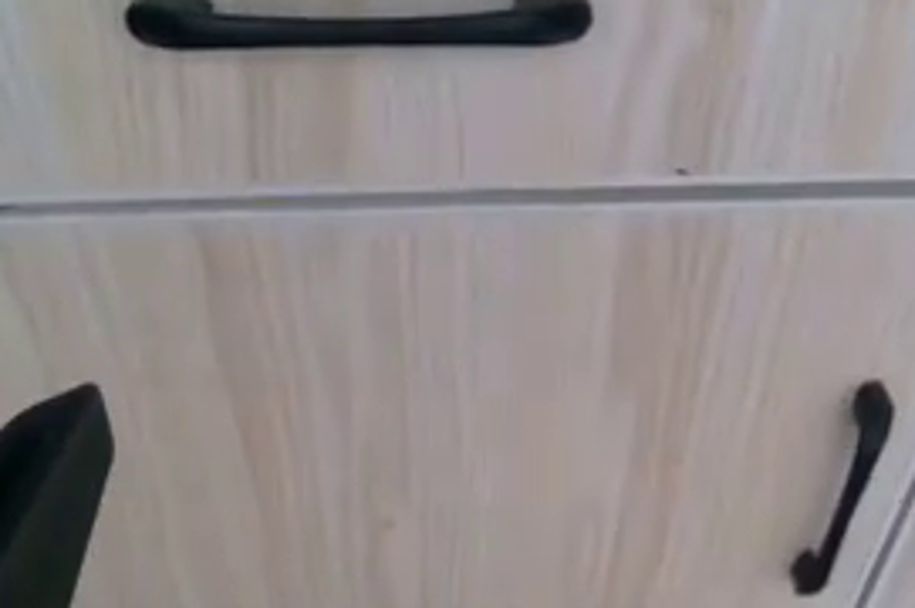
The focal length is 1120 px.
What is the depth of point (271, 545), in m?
0.526
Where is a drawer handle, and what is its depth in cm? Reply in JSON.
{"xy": [173, 18], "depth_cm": 30.6}
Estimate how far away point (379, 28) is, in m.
0.316
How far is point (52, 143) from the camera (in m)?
0.353
